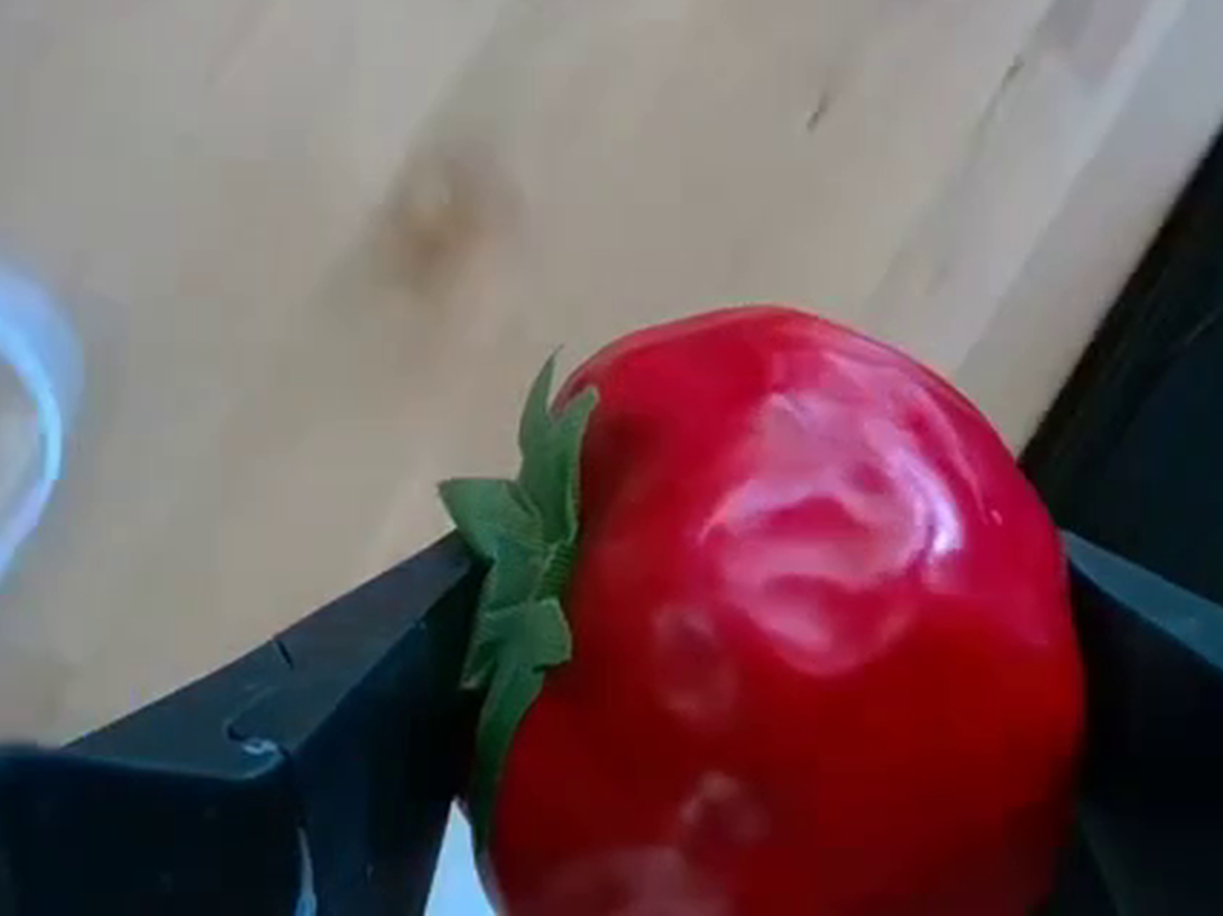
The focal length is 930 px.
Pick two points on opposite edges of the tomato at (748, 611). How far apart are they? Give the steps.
Actual size ≈ 5.3 cm
Opposite edges: (475, 611), (1072, 611)
Apparent size = 1072 - 475 = 597 px
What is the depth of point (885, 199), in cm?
29.7
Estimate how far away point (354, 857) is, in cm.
7.1
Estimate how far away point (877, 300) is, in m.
0.306
